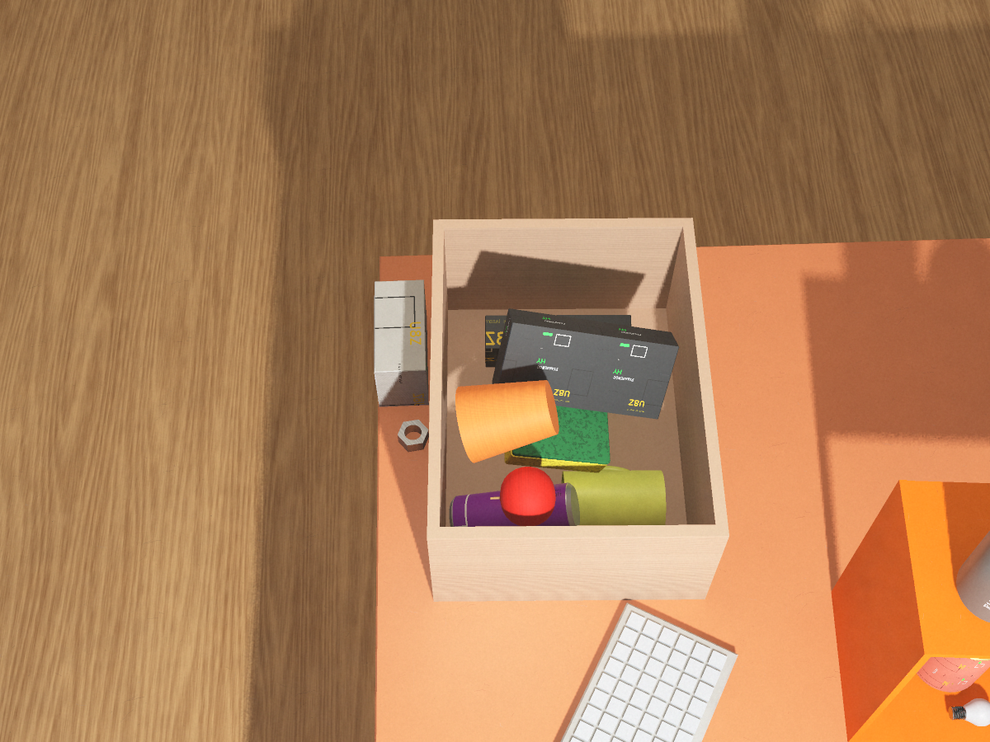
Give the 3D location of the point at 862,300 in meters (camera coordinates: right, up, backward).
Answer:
(0.467, 0.090, -1.620)

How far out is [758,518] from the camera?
146.0cm

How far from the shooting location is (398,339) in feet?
4.891

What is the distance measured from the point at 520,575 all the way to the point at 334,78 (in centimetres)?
168.9

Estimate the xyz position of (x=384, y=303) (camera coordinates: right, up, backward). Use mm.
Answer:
(-131, 80, -1517)

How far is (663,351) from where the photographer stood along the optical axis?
1.365 m

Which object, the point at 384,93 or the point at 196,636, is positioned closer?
the point at 196,636

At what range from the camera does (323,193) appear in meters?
2.591

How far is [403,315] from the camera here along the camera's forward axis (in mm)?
1508

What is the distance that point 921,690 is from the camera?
53.10 inches

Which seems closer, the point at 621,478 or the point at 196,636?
the point at 621,478

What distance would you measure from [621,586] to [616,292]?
15.27 inches

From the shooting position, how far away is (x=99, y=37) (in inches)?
111.08

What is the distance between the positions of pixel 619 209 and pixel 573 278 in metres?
1.052

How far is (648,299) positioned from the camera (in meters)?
1.592

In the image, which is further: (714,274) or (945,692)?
(714,274)

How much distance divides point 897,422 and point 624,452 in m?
0.331
